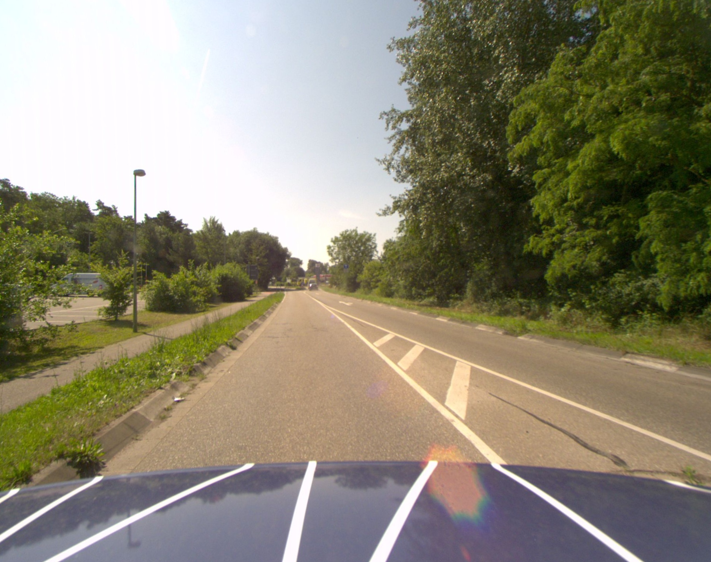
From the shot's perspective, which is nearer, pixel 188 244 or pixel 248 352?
pixel 248 352

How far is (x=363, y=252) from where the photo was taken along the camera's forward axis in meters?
56.1

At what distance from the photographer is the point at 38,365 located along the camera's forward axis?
8.06m

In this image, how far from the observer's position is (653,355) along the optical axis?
8156 mm

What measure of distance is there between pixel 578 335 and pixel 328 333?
8115 millimetres

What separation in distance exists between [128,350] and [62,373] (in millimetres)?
2583

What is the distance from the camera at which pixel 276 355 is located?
817cm

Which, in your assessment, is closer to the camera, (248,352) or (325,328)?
(248,352)

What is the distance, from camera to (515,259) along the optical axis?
71.2 feet

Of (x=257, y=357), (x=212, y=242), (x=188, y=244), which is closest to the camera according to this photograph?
(x=257, y=357)

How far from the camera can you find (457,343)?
9.99 metres

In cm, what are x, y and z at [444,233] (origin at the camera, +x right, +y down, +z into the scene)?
(528, -289, 2281)

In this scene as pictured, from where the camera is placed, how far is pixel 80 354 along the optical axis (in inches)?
357

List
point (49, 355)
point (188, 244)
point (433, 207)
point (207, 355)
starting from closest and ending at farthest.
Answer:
point (207, 355) < point (49, 355) < point (433, 207) < point (188, 244)

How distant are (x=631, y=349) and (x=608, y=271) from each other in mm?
9276

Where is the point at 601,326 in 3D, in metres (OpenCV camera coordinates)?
(8.26, 1.58, 13.32)

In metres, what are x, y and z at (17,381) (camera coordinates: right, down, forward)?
(-6.75, 2.00, 6.33)

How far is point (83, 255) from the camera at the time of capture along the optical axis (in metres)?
55.1

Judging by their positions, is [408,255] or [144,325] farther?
[408,255]

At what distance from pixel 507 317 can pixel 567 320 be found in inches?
119

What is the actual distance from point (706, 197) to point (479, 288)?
11643mm

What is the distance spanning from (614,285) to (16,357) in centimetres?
1927

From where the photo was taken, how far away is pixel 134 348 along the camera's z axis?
32.3 ft
